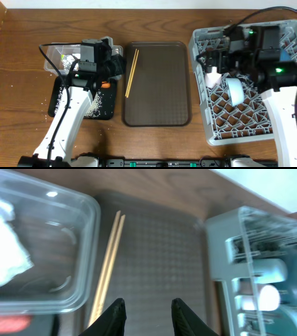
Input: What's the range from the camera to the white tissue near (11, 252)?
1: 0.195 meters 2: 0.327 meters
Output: 1
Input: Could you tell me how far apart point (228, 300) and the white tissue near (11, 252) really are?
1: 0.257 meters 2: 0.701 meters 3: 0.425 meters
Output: 3
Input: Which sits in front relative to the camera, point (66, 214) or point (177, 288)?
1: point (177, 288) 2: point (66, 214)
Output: 2
